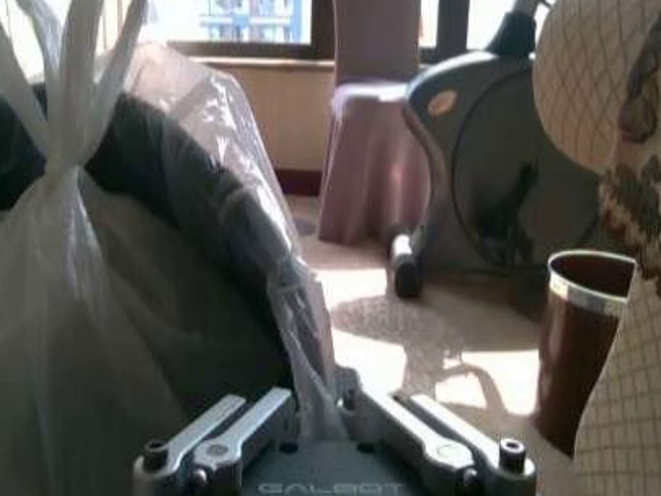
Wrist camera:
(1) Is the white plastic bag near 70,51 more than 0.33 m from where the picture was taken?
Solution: No.
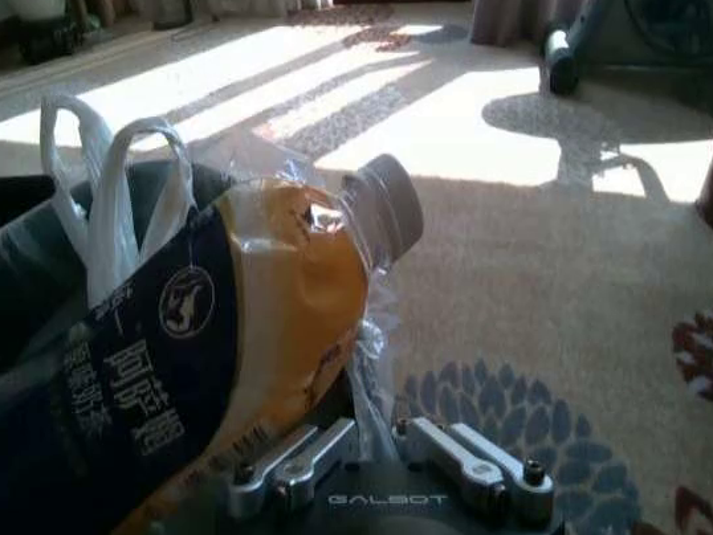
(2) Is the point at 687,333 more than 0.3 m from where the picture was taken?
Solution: Yes.
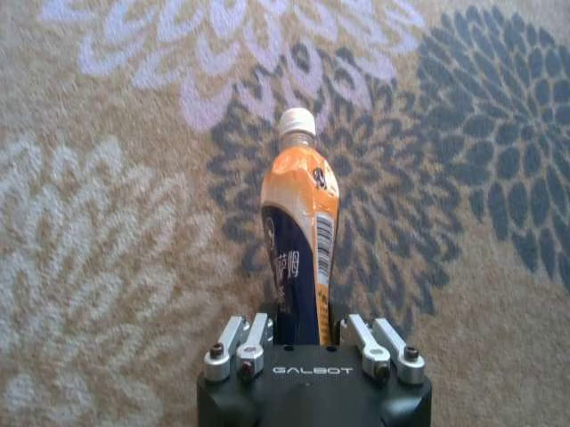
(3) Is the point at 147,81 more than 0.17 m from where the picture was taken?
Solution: Yes.
